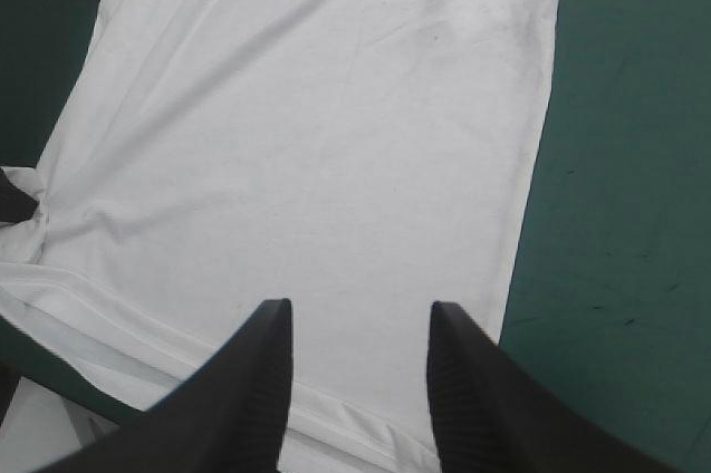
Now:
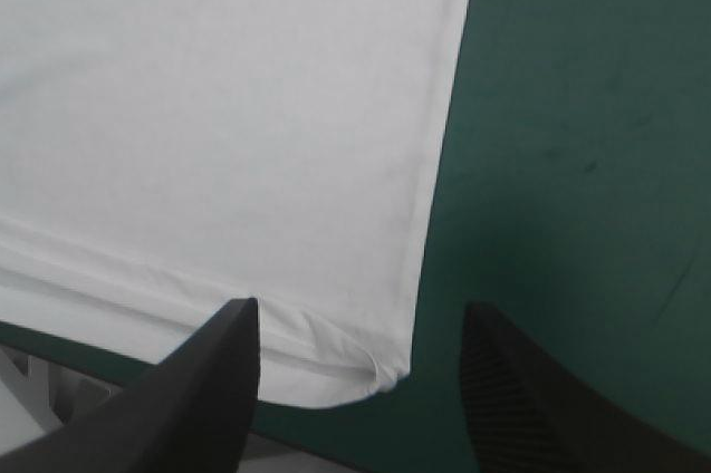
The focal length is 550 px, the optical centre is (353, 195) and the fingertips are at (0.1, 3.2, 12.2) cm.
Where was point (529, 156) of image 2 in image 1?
[579, 306]
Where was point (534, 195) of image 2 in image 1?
[583, 340]
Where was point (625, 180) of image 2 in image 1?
[658, 335]
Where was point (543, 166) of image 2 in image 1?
[590, 316]
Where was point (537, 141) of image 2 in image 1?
[586, 294]
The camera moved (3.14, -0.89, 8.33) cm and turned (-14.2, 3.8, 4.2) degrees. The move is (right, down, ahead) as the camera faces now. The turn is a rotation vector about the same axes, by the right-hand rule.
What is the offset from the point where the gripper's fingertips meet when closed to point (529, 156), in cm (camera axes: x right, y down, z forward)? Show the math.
Same point in image 1: (579, 306)
Lens distortion: small
With the camera's turn undone = (579, 306) rotated by (14.2, -3.8, -4.2) degrees = (537, 152)
Parallax in x = 537 - 529 = 8 px, too small to triangulate
Depth ≈ 26.8 cm
Right of the camera = (x - centre x) × depth / focal length = (529 - 353) × 26.8 / 550 = 8.6 cm
Down from the camera = (y - centre y) × depth / focal length = (156 - 195) × 26.8 / 550 = -1.9 cm
From the fingertips = (right, down, depth) - fingertips = (8.6, -1.9, 26.8) - (0.1, 3.2, 12.2) = (8.5, -5.1, 14.6) cm
Between the fingers? no
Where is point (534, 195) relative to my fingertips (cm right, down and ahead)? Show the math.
Same point in image 1: (583, 340)
Lens distortion: small, but the parallax is too slight for a reliable depth
Depth ≈ 26.7 cm
Right of the camera = (x - centre x) × depth / focal length = (534 - 353) × 26.7 / 550 = 8.8 cm
Down from the camera = (y - centre y) × depth / focal length = (195 - 195) × 26.7 / 550 = 0.0 cm
From the fingertips = (right, down, depth) - fingertips = (8.8, 0.0, 26.7) - (0.1, 3.2, 12.2) = (8.7, -3.2, 14.5) cm
Between the fingers? no
